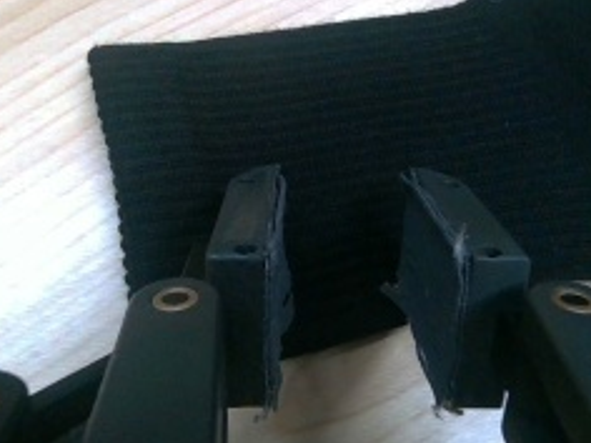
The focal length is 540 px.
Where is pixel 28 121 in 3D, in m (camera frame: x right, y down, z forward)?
(-0.060, -0.023, 0.120)

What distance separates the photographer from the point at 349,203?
106 mm

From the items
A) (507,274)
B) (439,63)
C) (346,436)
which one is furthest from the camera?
(439,63)

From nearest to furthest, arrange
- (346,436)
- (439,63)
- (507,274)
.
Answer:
(507,274) < (346,436) < (439,63)

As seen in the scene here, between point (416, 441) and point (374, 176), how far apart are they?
5.1 cm

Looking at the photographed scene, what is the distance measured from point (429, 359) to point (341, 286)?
0.023 metres

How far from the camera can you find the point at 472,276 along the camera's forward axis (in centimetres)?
6.8

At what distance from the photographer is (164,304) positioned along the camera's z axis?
0.068 meters

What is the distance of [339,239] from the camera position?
0.103 meters

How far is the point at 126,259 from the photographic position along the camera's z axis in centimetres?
10.6

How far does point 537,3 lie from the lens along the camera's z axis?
0.140 m

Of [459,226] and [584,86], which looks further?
[584,86]

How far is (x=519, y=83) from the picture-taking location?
0.131 m

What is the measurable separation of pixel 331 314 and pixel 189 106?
55 millimetres

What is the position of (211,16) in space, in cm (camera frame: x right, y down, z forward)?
(-2.1, -5.2, 13.4)

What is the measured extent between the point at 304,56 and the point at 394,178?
0.040 m

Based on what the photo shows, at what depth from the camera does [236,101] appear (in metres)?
0.119

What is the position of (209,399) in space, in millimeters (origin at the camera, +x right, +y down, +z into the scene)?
(-8, 17, 53)

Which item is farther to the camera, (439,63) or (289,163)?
(439,63)

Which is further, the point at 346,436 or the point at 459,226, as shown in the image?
the point at 346,436

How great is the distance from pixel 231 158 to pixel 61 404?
0.057 metres

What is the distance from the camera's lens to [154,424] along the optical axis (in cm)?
5.1

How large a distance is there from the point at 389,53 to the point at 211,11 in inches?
1.82
